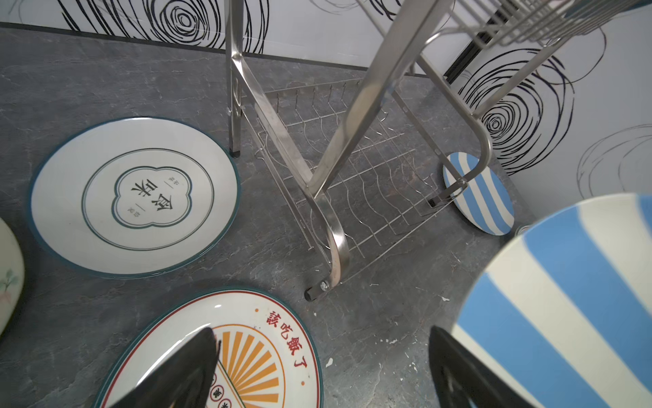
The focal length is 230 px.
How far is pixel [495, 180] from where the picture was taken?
The picture puts pixel [495, 180] at a depth of 568 mm.
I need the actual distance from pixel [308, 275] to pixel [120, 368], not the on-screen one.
A straight line from pixel [308, 275] to pixel [120, 368] would be 201 mm long.
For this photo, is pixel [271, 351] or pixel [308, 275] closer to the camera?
Comparing pixel [271, 351] with pixel [308, 275], the nearer to the camera is pixel [271, 351].
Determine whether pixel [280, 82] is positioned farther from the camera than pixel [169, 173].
Yes.
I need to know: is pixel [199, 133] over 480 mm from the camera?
No.
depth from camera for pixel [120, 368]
From the viewpoint of this photo, pixel [120, 368] is 203 mm away.
